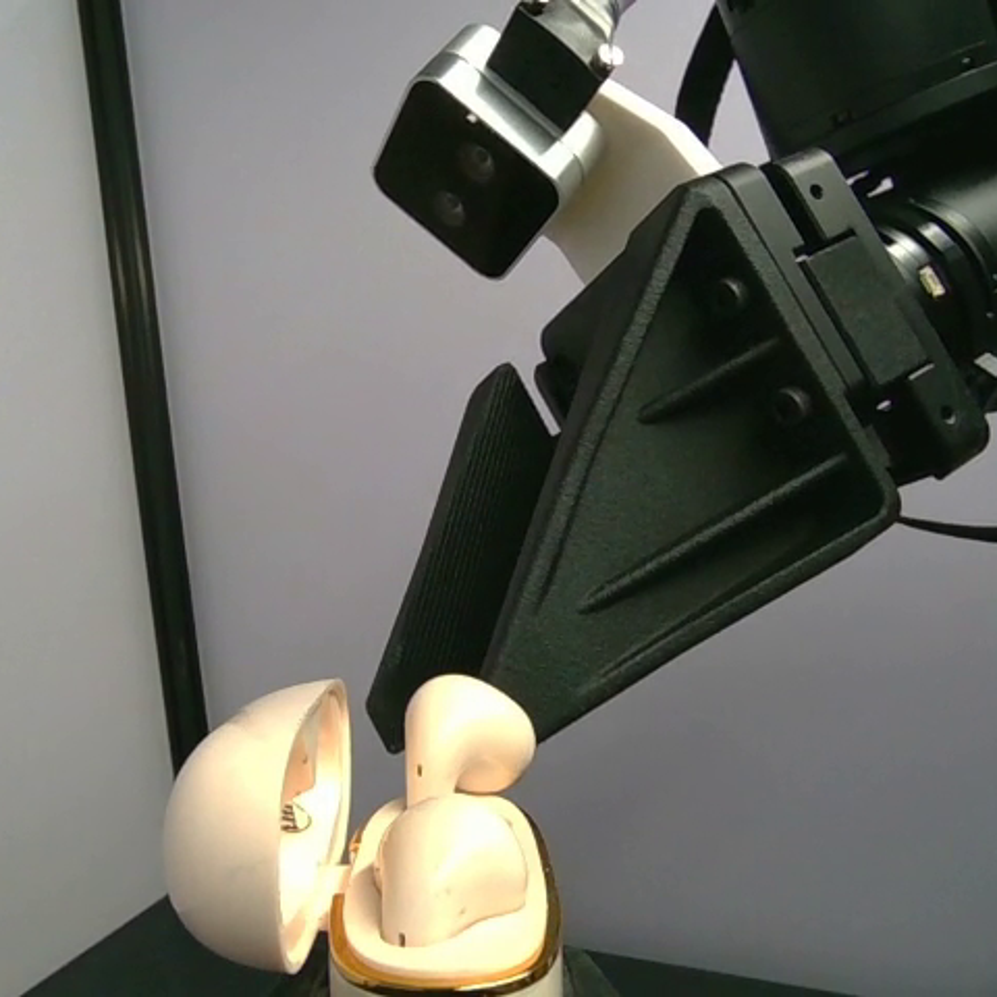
[request] Which direction, left or right, would a camera pan that heads away from the charging case near (271, 873)?
[reply] right
[request] Would a person facing the camera see the lid to the right of the small white earbud near (453, 873)?
[reply] yes
[request] Suppose the image is rotated so its left edge becomes the top edge. Would the lid be above or below the small white earbud near (453, 873)?
[reply] above
